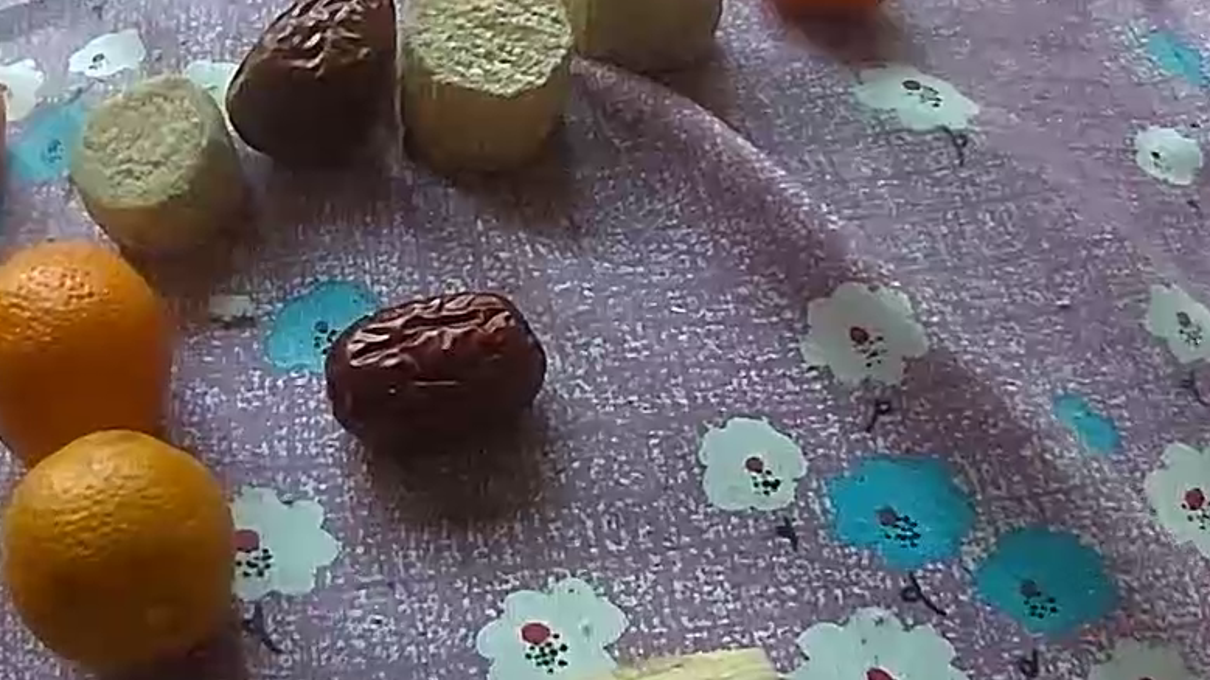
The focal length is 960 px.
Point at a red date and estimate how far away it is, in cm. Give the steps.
Pixel: (426, 371)
Opposite edges: (328, 396), (541, 346)
Span in the image = √((541 − 328)² + (396 − 346)²) = 219 px
Actual span ≈ 3.1 cm
Depth = focal length × actual span / span in the image = 960 × 3.1 / 219 = 13.6 cm
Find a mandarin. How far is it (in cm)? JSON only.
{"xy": [64, 337], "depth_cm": 11.9}
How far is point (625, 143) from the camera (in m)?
0.172
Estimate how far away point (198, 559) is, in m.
0.113
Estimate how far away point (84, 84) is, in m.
0.177
